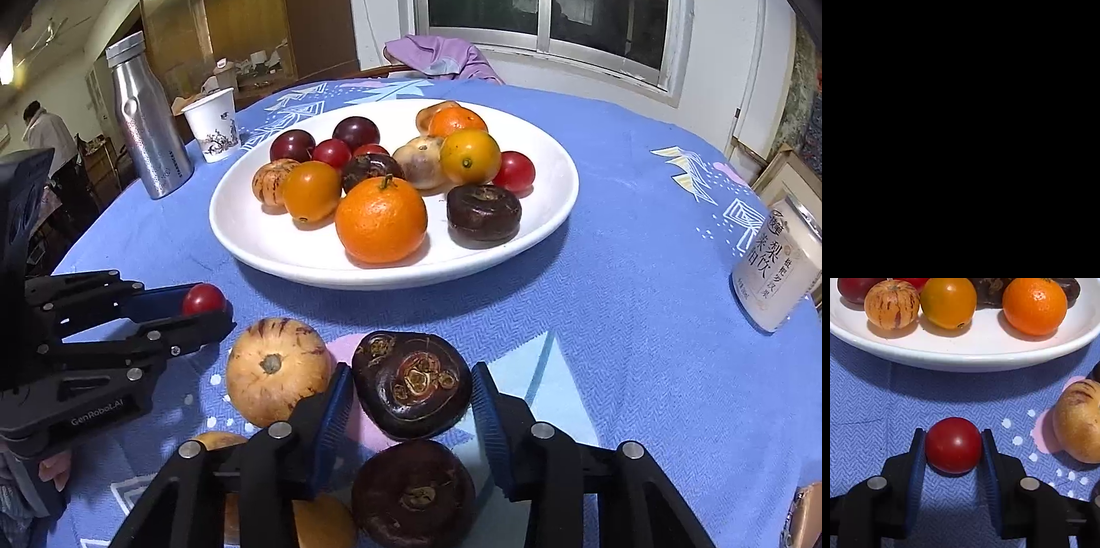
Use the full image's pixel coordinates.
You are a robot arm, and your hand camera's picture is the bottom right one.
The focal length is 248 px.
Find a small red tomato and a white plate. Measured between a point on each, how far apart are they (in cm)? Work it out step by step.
Small red tomato: at (953, 445), depth ≈ 10.6 cm
White plate: at (1084, 337), depth ≈ 12.7 cm
Difference across the image ≈ 9.2 cm
Depth difference = 12.7 − 10.6 = 2.1 cm
Total distance = √(difference across the image² + depth difference²) = √(9.2² + 2.1²) = 9.4 cm
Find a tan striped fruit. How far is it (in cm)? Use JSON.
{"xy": [1090, 426], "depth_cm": 10.2}
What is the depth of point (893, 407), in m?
0.140
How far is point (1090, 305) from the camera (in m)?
0.178
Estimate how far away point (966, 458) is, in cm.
10.6
